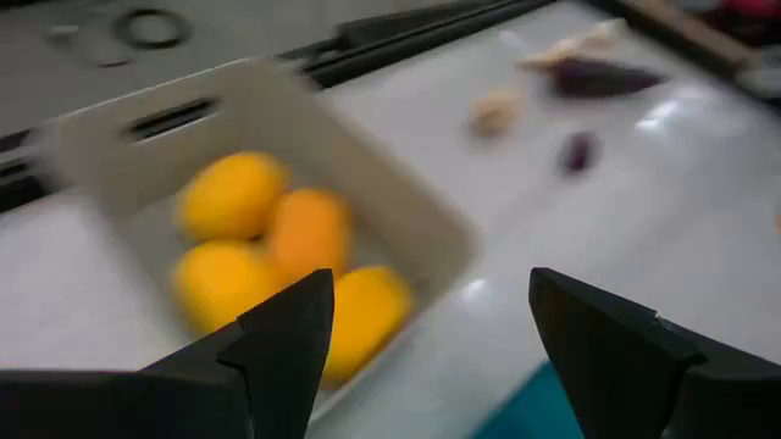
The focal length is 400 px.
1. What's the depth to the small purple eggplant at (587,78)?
~439 mm
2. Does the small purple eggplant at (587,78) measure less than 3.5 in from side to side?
Yes
